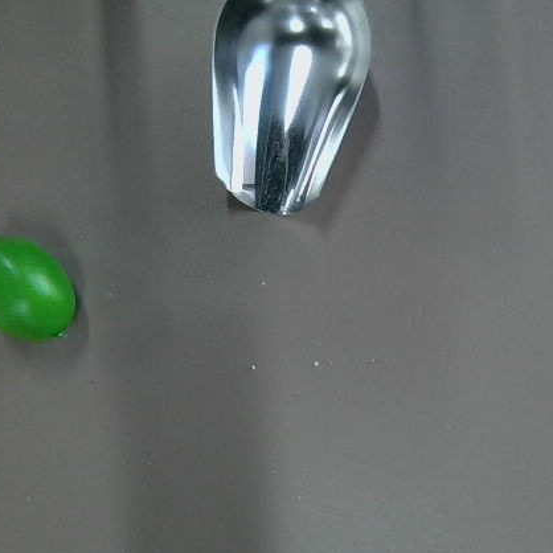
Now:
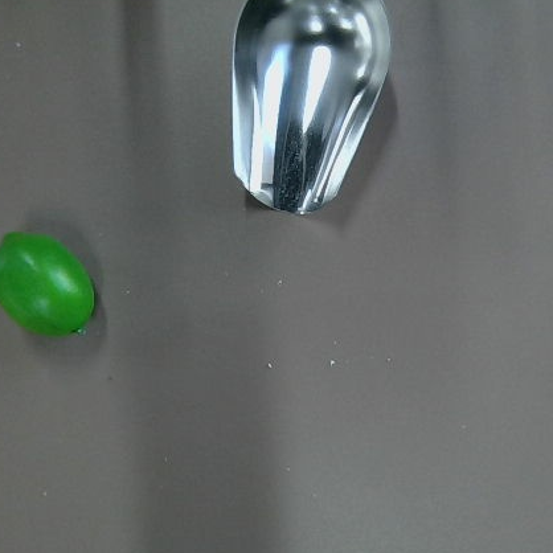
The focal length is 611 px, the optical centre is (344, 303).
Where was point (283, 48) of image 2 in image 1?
[263, 48]
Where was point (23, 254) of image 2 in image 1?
[2, 258]
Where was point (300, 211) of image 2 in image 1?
[283, 211]
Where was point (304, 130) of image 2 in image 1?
[286, 130]
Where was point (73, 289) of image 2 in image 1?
[53, 292]
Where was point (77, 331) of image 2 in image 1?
[58, 334]
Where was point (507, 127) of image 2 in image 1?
[489, 126]
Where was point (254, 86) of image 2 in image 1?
[234, 86]
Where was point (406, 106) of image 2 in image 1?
[388, 105]
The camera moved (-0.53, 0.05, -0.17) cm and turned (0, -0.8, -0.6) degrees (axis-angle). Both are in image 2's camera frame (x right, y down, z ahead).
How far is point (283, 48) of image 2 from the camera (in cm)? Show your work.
In image 1: (263, 48)
Lens distortion: small
Without the rotation = (263, 48) rotated by (0, 0.8, 0.6) degrees = (274, 48)
Parallax in x = 274 − 283 = -9 px, too small to triangulate
Depth by eye ≈ 38.1 cm
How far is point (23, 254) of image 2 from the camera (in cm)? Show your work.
In image 1: (2, 258)
Lens distortion: small
Without the rotation = (2, 258) rotated by (0, 0.8, 0.6) degrees = (14, 255)
Parallax in x = 14 − 23 = -9 px, too small to triangulate
Depth by eye ≈ 37.0 cm
